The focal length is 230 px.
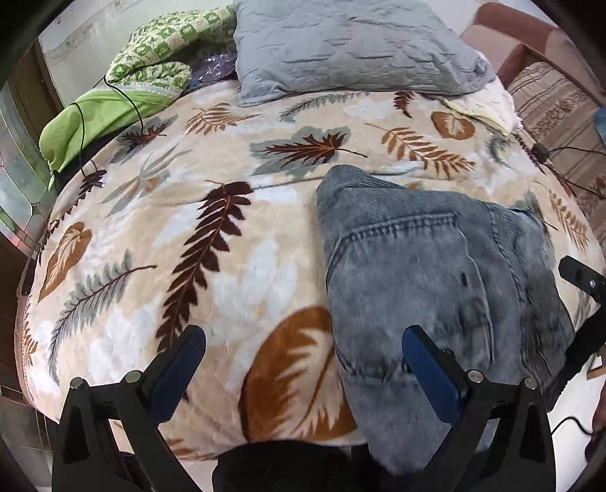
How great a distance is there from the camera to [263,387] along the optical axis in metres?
0.15

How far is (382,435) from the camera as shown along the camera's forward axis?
10.9 cm

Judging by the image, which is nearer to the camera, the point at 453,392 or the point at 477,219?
the point at 453,392

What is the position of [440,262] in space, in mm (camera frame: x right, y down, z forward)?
(97, 2, 142)

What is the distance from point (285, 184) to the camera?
0.25 meters

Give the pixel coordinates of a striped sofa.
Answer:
(557, 102)

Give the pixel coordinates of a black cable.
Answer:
[125, 98]

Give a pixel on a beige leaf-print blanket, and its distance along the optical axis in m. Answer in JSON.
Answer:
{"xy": [212, 212], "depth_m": 0.234}

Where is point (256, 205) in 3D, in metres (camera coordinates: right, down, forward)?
(-0.048, -0.058, 0.236)

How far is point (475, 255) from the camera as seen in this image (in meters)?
0.14

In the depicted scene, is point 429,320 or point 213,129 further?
point 213,129

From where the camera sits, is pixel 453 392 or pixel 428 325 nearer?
pixel 453 392

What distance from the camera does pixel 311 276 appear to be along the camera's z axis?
19.3cm

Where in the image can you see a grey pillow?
(349,49)

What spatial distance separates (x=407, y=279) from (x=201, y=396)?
0.18 m

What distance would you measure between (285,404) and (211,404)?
0.194 feet

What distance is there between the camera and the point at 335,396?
0.15 metres

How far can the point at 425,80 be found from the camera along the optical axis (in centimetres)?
35.9

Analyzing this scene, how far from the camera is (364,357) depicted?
0.449ft

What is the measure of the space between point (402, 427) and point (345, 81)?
56.0cm

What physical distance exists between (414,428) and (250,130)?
0.42m
